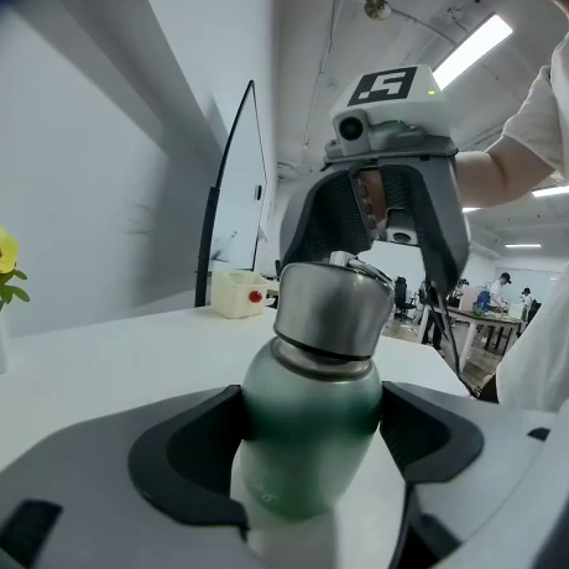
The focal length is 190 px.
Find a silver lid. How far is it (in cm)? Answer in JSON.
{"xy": [332, 309], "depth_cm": 7.5}
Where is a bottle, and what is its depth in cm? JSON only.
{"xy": [313, 381], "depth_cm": 7.7}
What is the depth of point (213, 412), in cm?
6.8
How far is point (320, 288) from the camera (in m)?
0.076
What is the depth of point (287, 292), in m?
0.083
